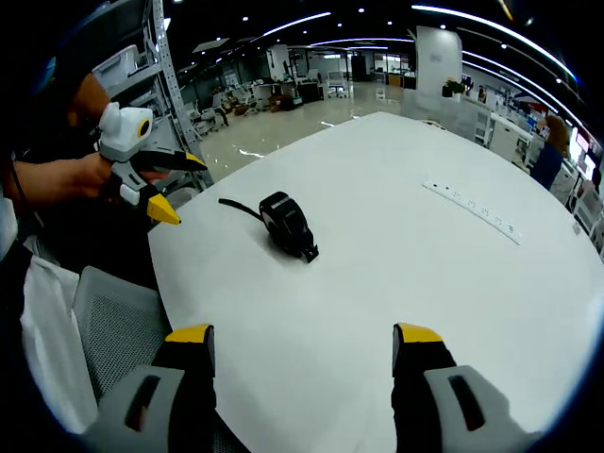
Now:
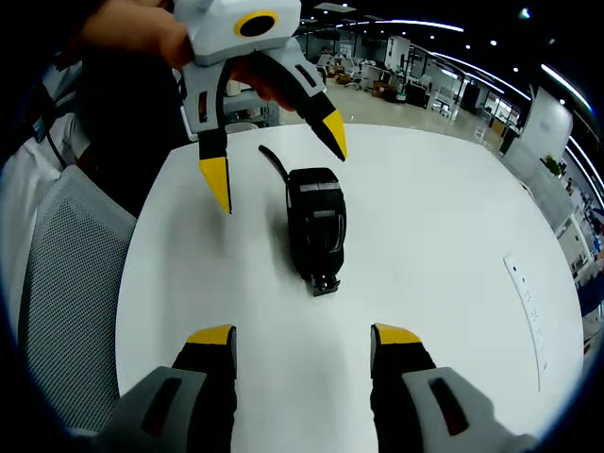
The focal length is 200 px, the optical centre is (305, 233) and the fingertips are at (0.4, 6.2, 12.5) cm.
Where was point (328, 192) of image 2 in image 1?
[287, 202]
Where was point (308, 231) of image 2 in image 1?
[287, 227]
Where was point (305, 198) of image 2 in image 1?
[277, 211]
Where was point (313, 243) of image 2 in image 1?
[293, 232]
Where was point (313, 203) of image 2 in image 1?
[283, 211]
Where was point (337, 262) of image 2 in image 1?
[309, 237]
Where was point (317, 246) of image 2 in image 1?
[295, 234]
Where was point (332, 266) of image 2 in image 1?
[308, 241]
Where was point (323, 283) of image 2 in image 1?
[309, 252]
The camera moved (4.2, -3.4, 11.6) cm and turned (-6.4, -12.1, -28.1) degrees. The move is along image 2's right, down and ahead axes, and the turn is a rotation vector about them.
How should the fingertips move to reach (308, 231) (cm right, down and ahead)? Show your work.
Match in image 1: (287, 227)
Lens distortion: small
With the camera's turn undone = (287, 227) rotated by (6.4, 12.1, 28.1) degrees = (338, 208)
Shift in x = 338 - 308 = 30 px
Pixels from centre = 338 - 305 = 33 px
Depth = (focal length × move right - pixels from centre × move ahead) / shift = (200 × 4.2 - 33 × 11.6) / 30 = (840 - 382.8) / 30 = 457.2 / 30 = 15.2 cm
Right of the camera = (x - centre x) × depth / focal length = (308 - 305) × 15.2 / 200 = 0.2 cm
Down from the camera = (y - centre y) × depth / focal length = (231 - 233) × 15.2 / 200 = -0.2 cm
Offset = (right, down, depth) - fingertips = (0.2, -0.2, 15.2) - (0.4, 6.2, 12.5) = (-0.2, -6.4, 2.7) cm
Would the fingertips close on that exact spot? no
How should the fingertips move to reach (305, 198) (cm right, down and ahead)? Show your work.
Match in image 1: (277, 211)
Lens distortion: small
With the camera's turn undone = (277, 211) rotated by (6.4, 12.1, 28.1) degrees = (337, 188)
Shift in x = 337 - 305 = 32 px
Pixels from centre = 337 - 305 = 32 px
Depth = (focal length × move right - pixels from centre × move ahead) / shift = (200 × 4.2 - 32 × 11.6) / 32 = (840 - 371.2) / 32 = 468.8 / 32 = 14.7 cm
Right of the camera = (x - centre x) × depth / focal length = (305 - 305) × 14.7 / 200 = 0.0 cm
Down from the camera = (y - centre y) × depth / focal length = (198 - 233) × 14.7 / 200 = -2.6 cm
Offset = (right, down, depth) - fingertips = (0.0, -2.6, 14.7) - (0.4, 6.2, 12.5) = (-0.4, -8.8, 2.2) cm
Would the fingertips close on that exact spot? no
